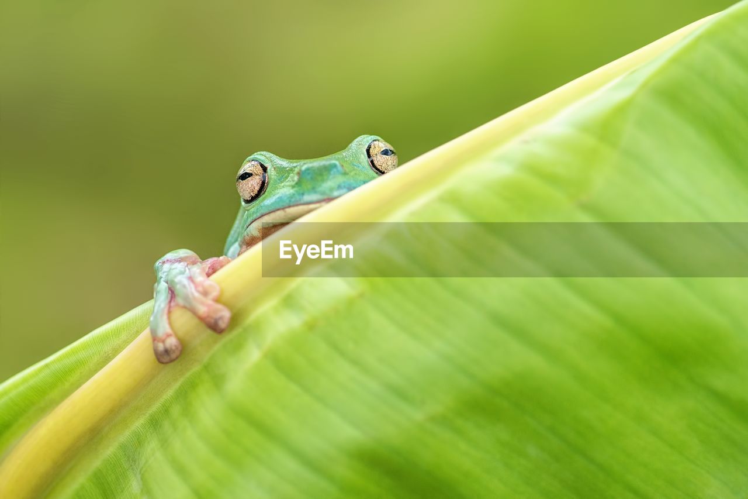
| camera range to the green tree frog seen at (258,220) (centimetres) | 18 |
